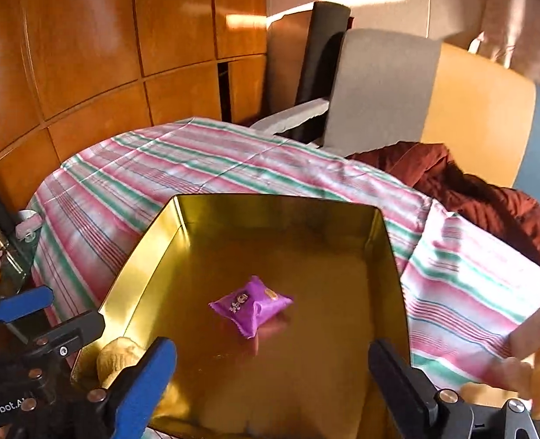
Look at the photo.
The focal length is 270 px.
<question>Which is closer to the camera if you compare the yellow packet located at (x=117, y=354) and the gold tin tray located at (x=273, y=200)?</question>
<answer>yellow packet</answer>
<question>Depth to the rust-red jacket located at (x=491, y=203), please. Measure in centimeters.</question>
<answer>43.6</answer>
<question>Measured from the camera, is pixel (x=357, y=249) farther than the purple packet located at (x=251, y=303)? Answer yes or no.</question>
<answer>Yes.</answer>
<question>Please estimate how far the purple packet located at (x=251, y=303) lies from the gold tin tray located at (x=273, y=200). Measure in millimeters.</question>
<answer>146</answer>
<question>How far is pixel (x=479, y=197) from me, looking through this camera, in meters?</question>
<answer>0.460</answer>
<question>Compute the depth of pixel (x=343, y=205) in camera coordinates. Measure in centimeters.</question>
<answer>32.3</answer>
